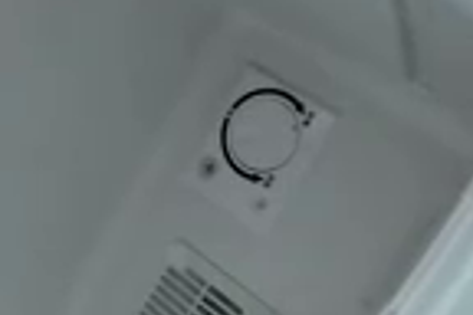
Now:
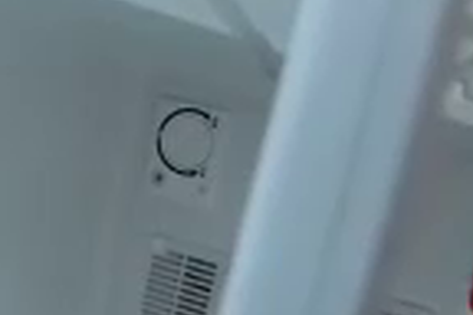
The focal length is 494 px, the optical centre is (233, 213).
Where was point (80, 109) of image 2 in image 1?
[122, 32]
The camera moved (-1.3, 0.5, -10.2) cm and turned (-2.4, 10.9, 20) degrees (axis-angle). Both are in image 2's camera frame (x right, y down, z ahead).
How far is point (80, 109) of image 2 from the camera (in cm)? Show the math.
Same point in image 1: (122, 32)
Lens distortion: too large to triangulate
Depth ≈ 27.2 cm
